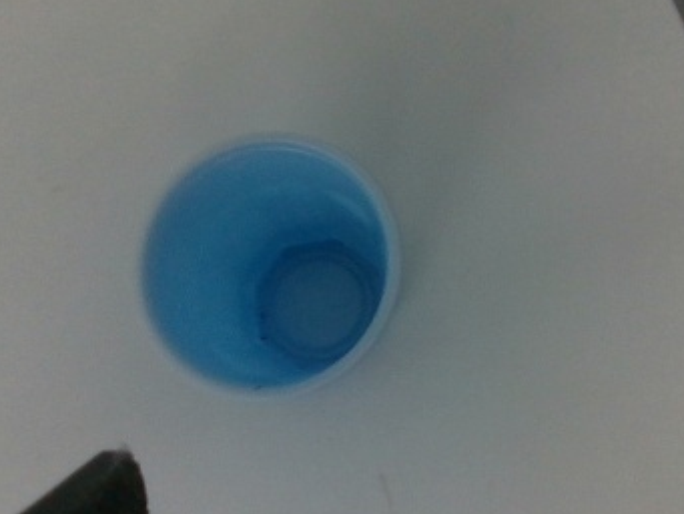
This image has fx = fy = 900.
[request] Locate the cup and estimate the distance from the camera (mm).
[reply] (267, 264), 308 mm
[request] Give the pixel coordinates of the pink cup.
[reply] Can't see any pink cup
